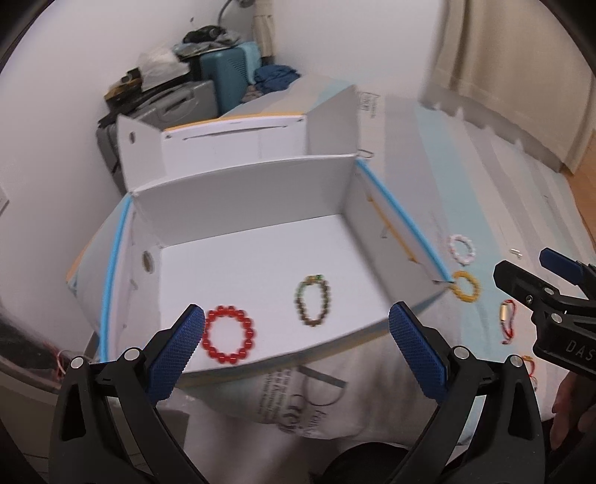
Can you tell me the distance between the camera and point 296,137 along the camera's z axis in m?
0.504

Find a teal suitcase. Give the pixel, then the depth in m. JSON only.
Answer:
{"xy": [227, 76], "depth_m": 0.736}

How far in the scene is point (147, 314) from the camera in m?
0.238

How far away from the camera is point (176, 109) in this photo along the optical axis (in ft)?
1.938

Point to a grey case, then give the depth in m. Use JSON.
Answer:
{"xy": [178, 108], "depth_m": 0.600}

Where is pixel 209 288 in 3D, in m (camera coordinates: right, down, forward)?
(-0.121, 0.062, 0.302)

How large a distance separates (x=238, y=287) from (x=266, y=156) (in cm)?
32.7

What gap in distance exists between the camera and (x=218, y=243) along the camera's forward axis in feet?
1.156

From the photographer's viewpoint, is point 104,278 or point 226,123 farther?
point 226,123

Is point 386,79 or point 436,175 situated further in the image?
point 386,79

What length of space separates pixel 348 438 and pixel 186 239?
0.377 m

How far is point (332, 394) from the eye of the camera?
0.761 feet

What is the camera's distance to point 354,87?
288mm

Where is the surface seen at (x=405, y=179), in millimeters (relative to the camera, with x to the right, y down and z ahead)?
(272, -162, 508)

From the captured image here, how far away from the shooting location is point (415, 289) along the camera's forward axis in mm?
249

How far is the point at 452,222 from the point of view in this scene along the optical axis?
415mm

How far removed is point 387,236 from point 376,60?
3.661 feet

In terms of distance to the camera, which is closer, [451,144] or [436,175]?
[436,175]

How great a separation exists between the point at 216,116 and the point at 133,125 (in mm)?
655
